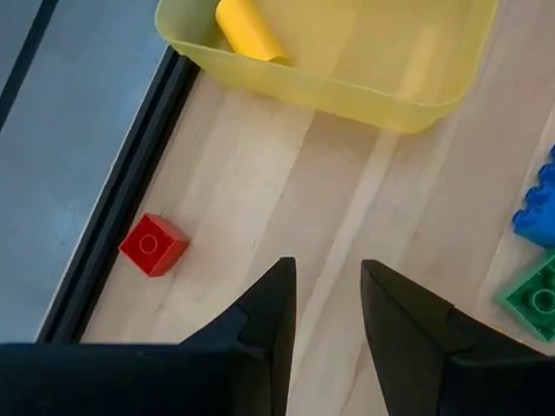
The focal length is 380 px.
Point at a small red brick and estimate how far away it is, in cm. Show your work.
Pixel: (152, 244)
Opposite edges: (136, 266), (171, 223)
Apparent size = sqrt((171 - 136)^2 + (266 - 223)^2) = 55 px
Real size ≈ 3.7 cm
Distance from the camera = focal length * real size / apparent size = 380 * 3.7 / 55 = 25.6 cm
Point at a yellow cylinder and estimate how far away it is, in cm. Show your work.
Pixel: (246, 28)
Opposite edges: (229, 45), (265, 22)
Apparent size = sqrt((265 - 229)^2 + (45 - 22)^2) = 43 px
Real size ≈ 2.9 cm
Distance from the camera = focal length * real size / apparent size = 380 * 2.9 / 43 = 25.6 cm
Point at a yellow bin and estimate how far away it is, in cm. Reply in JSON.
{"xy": [375, 69], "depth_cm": 26.2}
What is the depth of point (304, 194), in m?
0.26
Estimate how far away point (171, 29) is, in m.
0.23
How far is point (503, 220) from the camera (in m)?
0.23
